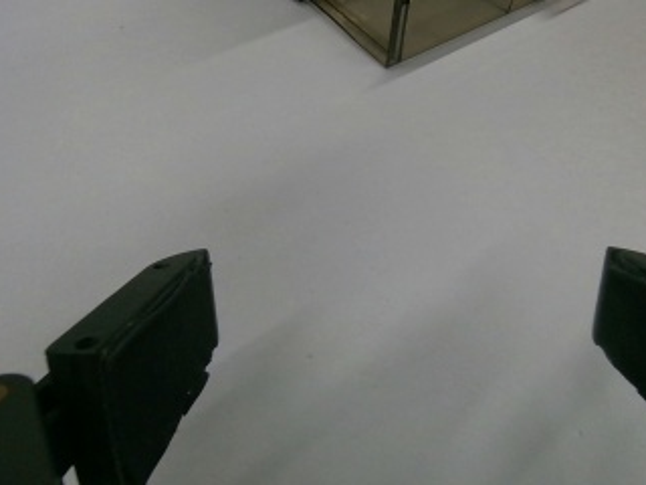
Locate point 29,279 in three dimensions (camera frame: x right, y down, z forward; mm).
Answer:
(-88, 11, 139)

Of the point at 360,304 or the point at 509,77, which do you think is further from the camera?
the point at 509,77

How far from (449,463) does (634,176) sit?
127mm

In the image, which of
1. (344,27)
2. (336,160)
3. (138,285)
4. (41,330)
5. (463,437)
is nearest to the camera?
(138,285)

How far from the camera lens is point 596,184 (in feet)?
0.500

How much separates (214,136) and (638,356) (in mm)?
150

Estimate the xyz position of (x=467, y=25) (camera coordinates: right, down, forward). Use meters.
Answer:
(0.069, -0.104, 0.204)

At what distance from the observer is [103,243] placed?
0.145m

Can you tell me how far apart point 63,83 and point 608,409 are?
22.8 cm

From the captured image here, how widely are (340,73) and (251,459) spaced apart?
0.499 ft

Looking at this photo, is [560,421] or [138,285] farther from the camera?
[560,421]

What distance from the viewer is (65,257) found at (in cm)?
14.3

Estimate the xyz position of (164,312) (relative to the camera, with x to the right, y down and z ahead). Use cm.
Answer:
(-2.5, 1.1, 7.2)

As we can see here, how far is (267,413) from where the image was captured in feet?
0.376

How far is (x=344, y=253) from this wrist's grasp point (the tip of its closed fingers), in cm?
3.1

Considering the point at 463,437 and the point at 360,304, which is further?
the point at 360,304

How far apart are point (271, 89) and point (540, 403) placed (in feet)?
0.495

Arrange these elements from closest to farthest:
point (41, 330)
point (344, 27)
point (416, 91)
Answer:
point (41, 330) < point (416, 91) < point (344, 27)

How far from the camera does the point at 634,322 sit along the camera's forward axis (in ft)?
0.246

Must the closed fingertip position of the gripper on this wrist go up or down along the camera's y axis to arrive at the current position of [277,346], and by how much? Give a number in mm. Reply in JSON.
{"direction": "down", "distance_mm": 22}

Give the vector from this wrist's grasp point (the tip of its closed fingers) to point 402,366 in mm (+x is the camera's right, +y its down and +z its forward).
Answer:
(3, 27, 7)

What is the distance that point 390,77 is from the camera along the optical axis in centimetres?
18.8

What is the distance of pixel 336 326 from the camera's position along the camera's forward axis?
127 millimetres

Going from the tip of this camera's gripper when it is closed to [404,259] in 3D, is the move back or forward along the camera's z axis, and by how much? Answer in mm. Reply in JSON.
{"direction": "forward", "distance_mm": 26}

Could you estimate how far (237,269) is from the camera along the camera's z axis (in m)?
0.138

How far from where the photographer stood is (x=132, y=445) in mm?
64

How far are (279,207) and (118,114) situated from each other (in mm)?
81
